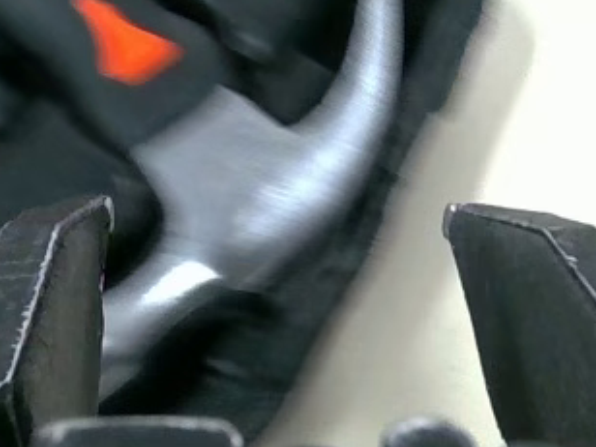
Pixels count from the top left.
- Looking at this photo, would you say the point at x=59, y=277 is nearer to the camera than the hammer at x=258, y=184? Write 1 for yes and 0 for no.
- 1
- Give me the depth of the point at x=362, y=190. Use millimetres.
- 148 mm from the camera.
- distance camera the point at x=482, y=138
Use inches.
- 6 in from the camera.
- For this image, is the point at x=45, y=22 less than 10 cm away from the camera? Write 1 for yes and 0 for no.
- 0
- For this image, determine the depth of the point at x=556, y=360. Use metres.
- The depth is 0.08 m.
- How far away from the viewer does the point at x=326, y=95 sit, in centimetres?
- 16 cm.
